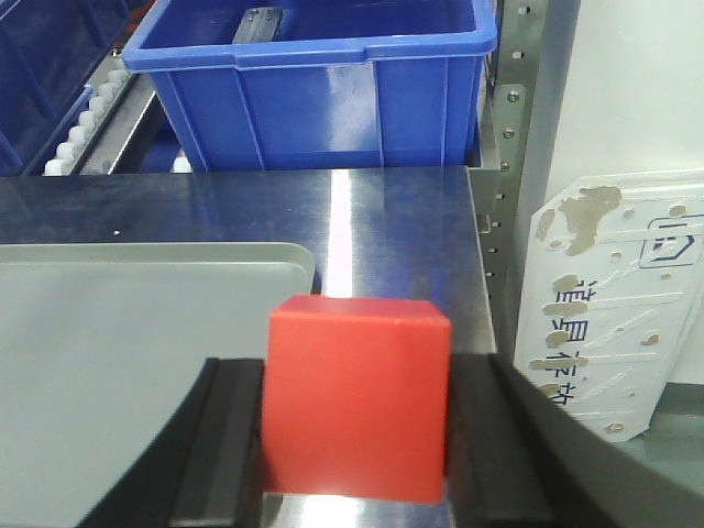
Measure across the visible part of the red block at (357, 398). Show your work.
Real span ~ 3.4 cm
Edge pixels: (263, 393), (446, 403)
Span in the image = sqrt((446 - 263)**2 + (403 - 393)**2) = 183 px
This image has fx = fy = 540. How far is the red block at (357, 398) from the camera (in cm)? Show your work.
Distance from the camera = focal length * real span / span in the image = 540 * 3.4 / 183 = 10.0 cm
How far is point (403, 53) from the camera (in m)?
0.49
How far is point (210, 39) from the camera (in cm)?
68.7
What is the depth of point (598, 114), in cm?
75.9
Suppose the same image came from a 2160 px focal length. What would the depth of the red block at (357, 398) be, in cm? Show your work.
Distance from the camera = focal length * real span / span in the image = 2160 * 3.4 / 183 = 40.1 cm
